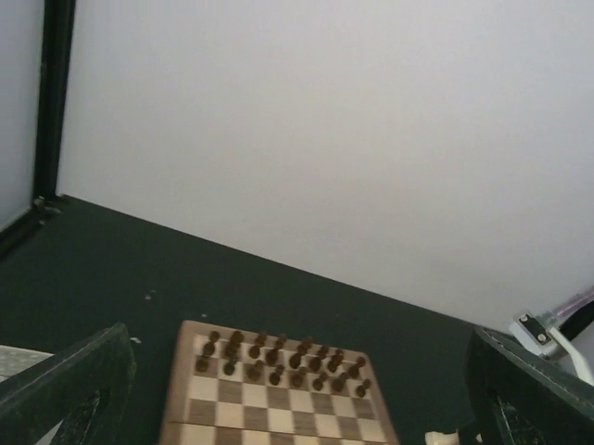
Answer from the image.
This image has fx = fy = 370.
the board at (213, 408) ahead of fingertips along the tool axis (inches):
8
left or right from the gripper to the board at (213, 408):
left
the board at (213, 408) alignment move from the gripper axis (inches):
4 to the left, 11 down
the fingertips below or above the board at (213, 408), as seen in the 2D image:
above
